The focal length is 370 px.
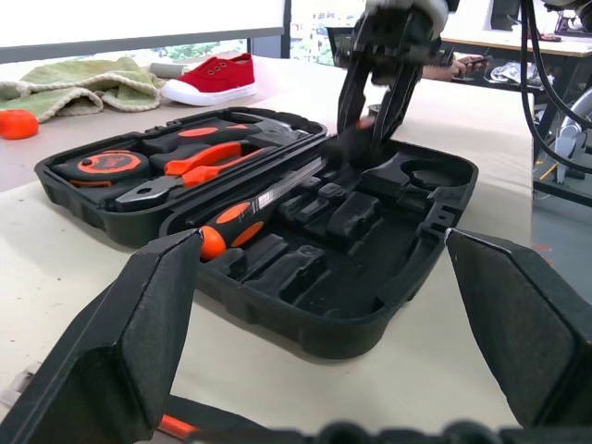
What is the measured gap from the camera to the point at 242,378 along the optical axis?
0.495 ft

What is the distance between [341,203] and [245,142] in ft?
0.399

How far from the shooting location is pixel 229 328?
0.576ft

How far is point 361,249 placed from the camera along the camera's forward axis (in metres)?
0.228

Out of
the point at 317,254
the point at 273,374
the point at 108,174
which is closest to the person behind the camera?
the point at 273,374

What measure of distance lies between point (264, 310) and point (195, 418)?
5.0 cm

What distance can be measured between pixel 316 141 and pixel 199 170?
0.111 m

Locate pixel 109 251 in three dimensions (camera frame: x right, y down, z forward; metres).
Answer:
(-0.116, 0.017, 0.226)

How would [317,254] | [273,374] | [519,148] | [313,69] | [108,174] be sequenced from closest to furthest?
[273,374]
[317,254]
[108,174]
[519,148]
[313,69]

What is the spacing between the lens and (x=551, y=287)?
6.7 cm

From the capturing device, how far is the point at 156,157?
294mm

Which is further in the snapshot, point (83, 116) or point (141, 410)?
point (83, 116)

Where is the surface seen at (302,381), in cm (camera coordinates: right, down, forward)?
(0.3, 6.6, 15.2)

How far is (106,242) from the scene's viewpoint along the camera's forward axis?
0.767 ft

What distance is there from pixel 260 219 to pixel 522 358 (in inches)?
7.06

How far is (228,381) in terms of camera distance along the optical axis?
0.150 metres

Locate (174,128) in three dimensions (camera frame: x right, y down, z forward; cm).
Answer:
(-11.5, -9.0, 34.5)

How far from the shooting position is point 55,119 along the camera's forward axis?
45.2cm

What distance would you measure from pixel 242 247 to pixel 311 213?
0.052m

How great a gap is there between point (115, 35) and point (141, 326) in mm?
971

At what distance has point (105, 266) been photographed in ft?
0.698

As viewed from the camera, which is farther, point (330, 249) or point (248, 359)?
point (330, 249)

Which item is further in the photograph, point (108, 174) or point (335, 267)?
point (108, 174)
